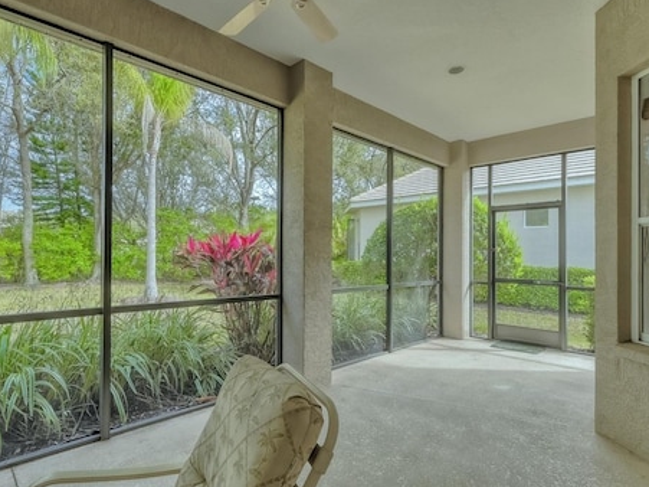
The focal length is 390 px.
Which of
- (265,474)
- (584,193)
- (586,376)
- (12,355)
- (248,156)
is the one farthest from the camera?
(584,193)

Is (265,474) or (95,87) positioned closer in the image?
(265,474)

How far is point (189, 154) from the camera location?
3229 mm

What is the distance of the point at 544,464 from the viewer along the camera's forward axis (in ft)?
8.45

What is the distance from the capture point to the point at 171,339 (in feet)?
10.2

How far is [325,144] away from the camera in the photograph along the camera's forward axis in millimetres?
3786

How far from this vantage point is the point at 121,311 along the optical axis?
8.95ft

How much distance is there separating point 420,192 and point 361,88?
7.04 ft

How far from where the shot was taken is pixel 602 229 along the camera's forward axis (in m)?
2.97

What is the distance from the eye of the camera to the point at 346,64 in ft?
12.0

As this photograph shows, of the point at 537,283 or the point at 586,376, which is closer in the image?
the point at 586,376

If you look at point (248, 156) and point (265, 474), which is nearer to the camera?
point (265, 474)

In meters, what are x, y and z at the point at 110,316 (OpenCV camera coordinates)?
(-1.52, 0.51, 2.65)

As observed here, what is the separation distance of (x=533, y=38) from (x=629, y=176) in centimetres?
133

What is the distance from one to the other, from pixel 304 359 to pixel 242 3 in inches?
115

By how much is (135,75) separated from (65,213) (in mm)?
1166

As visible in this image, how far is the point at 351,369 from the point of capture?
176 inches

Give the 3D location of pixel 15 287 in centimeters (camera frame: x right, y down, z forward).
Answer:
(-195, 28, 230)

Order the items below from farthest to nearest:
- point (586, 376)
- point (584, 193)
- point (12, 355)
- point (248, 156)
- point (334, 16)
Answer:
point (584, 193) → point (586, 376) → point (248, 156) → point (334, 16) → point (12, 355)

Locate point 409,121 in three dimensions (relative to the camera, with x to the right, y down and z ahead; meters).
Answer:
(1.10, -1.62, 5.26)

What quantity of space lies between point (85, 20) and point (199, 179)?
1.35 m

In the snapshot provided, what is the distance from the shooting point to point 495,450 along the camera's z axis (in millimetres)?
2736

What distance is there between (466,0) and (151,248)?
9.61 ft
